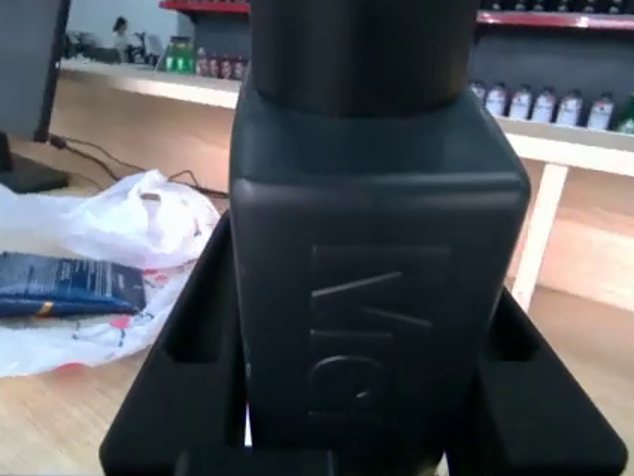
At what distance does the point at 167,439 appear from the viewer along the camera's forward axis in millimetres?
67

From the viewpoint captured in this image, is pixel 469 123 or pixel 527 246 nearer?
pixel 469 123

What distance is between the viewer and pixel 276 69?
6.4cm

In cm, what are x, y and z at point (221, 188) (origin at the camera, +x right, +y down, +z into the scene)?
(-15.5, -8.0, 78.4)

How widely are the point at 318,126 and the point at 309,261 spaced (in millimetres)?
18

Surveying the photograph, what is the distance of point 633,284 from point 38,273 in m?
0.59

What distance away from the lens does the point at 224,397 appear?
7.3 cm

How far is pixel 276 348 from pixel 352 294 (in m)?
0.01

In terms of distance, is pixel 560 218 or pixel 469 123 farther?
pixel 560 218

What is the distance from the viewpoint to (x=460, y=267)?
0.204 feet

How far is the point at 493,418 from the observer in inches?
2.85

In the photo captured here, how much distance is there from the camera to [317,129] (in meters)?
0.06

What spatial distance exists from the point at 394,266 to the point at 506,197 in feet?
0.05

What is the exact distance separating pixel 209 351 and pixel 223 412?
0.048ft

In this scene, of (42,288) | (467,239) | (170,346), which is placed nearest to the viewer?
(467,239)

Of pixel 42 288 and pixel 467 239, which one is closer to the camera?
pixel 467 239

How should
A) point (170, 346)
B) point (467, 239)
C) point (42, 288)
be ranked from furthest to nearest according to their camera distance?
point (42, 288) → point (170, 346) → point (467, 239)

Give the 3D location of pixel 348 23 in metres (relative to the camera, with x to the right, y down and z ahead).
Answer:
(0.004, -0.025, 0.057)

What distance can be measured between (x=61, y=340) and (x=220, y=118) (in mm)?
484

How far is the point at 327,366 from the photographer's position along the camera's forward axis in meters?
0.07

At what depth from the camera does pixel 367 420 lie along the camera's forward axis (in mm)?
79

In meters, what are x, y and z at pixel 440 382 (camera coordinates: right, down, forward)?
(0.019, 0.022, 0.074)

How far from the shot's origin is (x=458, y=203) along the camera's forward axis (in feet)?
0.19
